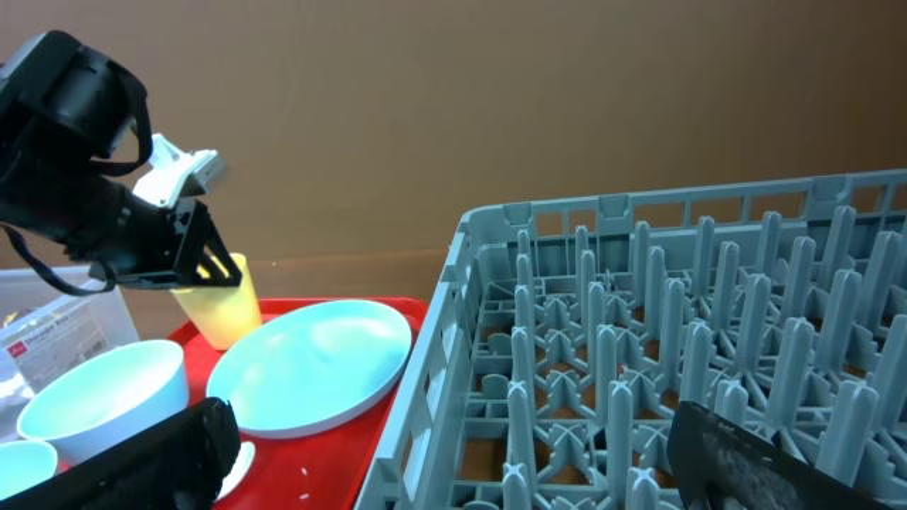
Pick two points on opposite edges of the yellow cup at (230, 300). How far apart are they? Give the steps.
True size ≈ 6.7 cm
Edge pixels: (194, 323), (253, 286)
Apparent size = √((253 − 194)² + (323 − 286)²) = 70 px
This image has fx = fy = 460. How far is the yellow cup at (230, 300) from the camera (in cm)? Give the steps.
Depth = focal length × true size / apparent size = 460 × 6.7 / 70 = 44.0 cm
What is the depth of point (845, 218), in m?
0.397
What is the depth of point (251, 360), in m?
0.449
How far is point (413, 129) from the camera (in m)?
0.599
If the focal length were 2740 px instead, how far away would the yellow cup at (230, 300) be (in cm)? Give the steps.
Depth = focal length × true size / apparent size = 2740 × 6.7 / 70 = 262.3 cm
